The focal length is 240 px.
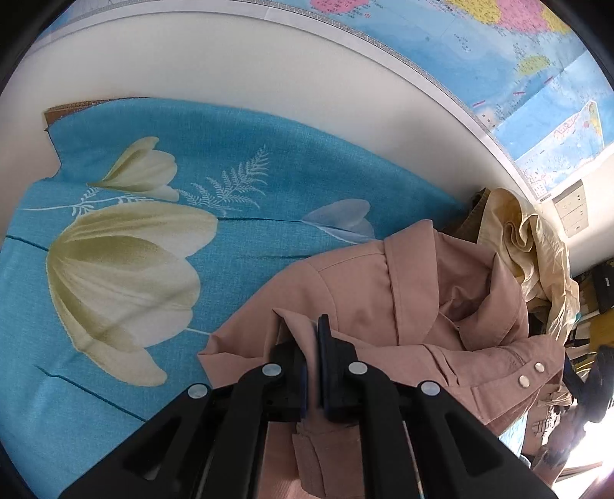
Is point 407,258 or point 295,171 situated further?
point 295,171

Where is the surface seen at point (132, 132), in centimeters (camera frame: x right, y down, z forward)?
(-18.9, -14.2, 17.1)

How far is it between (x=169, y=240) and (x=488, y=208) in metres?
0.33

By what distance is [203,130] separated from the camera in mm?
191

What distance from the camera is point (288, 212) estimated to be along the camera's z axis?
0.891 ft

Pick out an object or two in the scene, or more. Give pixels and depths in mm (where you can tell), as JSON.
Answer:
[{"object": "cream garment", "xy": [537, 246]}, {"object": "dusty-pink jacket", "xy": [430, 307], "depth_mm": 205}]

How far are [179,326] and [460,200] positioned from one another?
374mm

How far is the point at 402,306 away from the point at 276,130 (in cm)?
20.1

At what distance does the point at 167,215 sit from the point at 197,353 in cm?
11.4

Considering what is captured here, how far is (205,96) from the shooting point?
6.61 inches

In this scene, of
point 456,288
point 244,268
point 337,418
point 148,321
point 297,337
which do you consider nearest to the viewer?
point 337,418

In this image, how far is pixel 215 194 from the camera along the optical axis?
0.24 m

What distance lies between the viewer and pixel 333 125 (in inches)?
8.14

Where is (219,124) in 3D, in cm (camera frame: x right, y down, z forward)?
(-8.6, -13.6, 19.0)

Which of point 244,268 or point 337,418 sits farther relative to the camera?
point 244,268

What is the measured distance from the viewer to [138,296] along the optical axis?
14.2cm

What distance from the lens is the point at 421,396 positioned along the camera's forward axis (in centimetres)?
6.2

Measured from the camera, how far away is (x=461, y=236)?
268 mm
